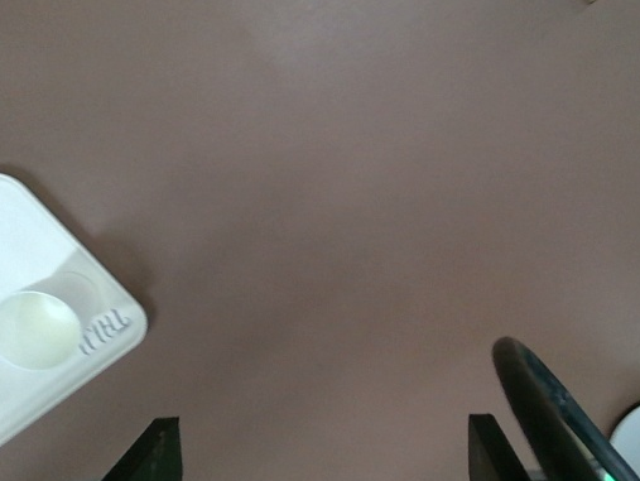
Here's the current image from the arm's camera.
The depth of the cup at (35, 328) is 18.0 inches.
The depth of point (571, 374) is 23.9 inches.
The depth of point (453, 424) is 24.0 inches.
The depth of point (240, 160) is 19.8 inches.
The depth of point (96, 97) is 18.8 inches.
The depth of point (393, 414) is 23.5 inches.
